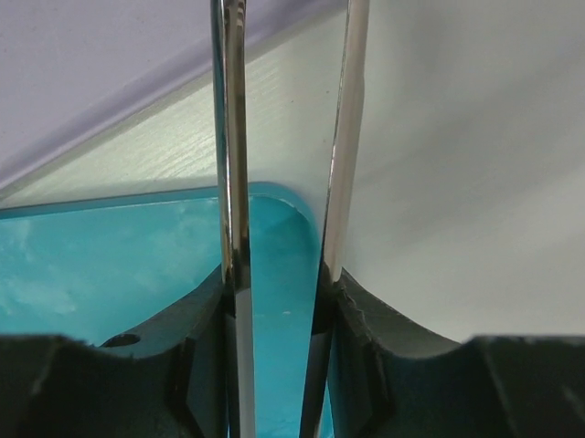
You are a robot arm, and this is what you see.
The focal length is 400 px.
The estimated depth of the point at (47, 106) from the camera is 14.5 centimeters.
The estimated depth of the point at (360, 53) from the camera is 13.5 centimeters.
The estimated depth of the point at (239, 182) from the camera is 10.4 centimeters.
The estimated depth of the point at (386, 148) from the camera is 15.2 centimeters.
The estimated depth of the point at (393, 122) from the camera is 14.7 centimeters.
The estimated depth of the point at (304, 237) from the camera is 17.1 centimeters.
